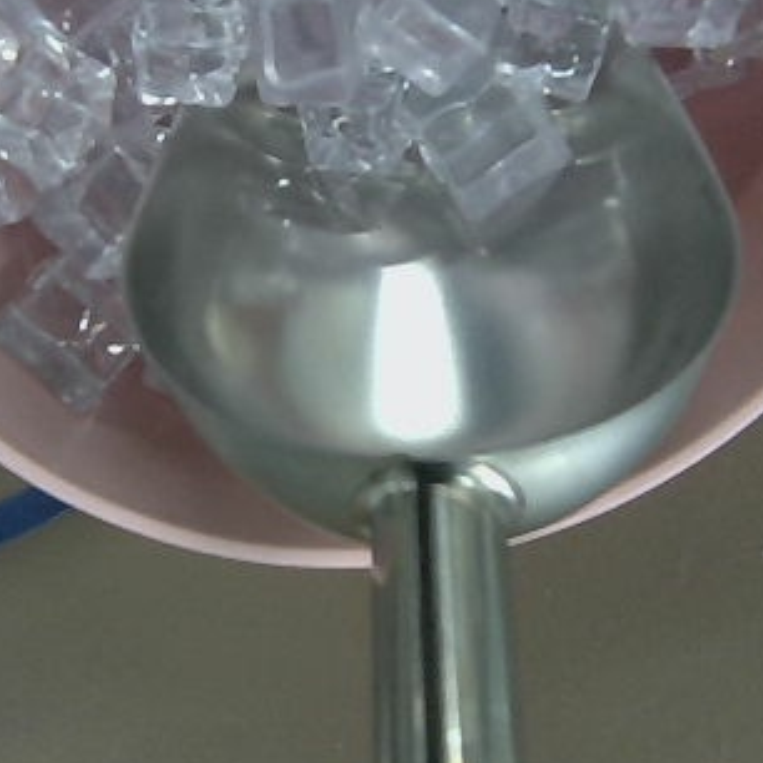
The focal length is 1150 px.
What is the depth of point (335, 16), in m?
0.191
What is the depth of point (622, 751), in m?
0.272
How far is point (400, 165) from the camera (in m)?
0.172
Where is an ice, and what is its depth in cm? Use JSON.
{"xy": [68, 327], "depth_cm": 22.3}
